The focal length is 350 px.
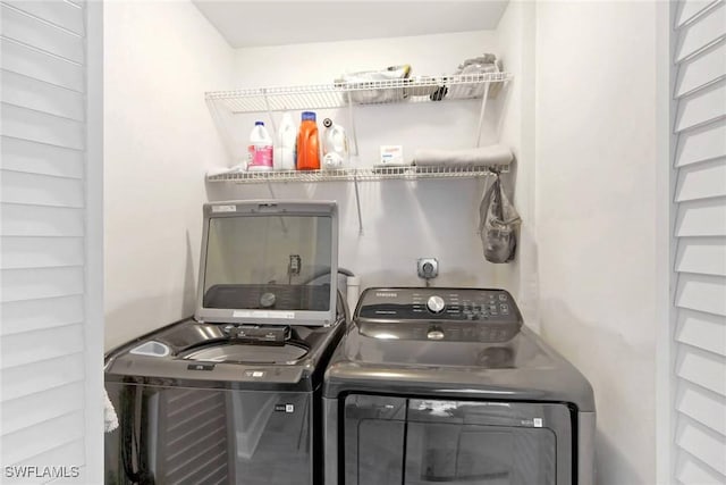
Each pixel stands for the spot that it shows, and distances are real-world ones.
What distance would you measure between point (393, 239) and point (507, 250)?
63cm

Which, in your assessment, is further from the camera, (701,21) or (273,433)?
(273,433)

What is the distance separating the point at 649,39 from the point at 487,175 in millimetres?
1003

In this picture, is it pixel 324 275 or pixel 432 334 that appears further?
pixel 324 275

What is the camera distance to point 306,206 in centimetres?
154

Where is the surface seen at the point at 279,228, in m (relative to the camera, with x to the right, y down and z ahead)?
(-0.38, -0.06, 1.60)

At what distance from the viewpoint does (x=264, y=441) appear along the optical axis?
3.34 feet

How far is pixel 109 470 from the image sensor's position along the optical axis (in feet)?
3.52

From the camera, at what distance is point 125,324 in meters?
1.32

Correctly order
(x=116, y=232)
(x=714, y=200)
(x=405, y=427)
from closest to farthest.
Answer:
(x=714, y=200), (x=405, y=427), (x=116, y=232)

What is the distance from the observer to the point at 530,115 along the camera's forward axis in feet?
5.08

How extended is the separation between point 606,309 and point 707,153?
0.56 meters

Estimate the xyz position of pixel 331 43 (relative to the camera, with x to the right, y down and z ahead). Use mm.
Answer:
(-180, -1149, 2049)

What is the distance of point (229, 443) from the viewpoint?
1037mm

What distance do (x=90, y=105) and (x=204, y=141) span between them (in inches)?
51.7

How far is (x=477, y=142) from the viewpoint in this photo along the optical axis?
1923mm

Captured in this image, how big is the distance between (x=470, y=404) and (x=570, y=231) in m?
0.73

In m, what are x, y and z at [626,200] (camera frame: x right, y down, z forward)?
(0.69, -0.11, 0.93)

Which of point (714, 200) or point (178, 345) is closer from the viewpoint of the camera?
point (714, 200)

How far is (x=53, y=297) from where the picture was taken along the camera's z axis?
583 millimetres

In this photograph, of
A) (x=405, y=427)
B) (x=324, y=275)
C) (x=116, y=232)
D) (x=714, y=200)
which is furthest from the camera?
(x=324, y=275)

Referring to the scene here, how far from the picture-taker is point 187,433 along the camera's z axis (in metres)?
1.05

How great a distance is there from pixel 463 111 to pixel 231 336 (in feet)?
5.35
